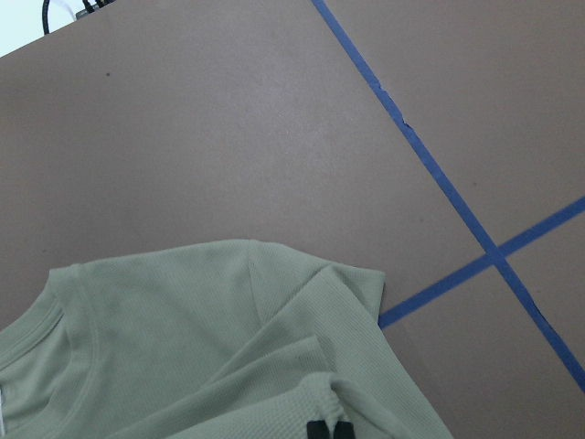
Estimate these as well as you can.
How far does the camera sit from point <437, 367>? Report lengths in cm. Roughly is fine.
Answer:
Looks like 31 cm.
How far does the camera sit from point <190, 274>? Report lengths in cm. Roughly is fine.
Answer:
Looks like 34 cm.
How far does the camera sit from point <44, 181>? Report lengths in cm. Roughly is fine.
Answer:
Looks like 38 cm.
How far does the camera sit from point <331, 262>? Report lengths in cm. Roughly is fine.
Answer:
Looks like 34 cm.
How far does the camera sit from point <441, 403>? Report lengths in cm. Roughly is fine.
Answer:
Looks like 30 cm.
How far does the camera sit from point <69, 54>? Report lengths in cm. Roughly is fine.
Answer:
Looks like 42 cm.
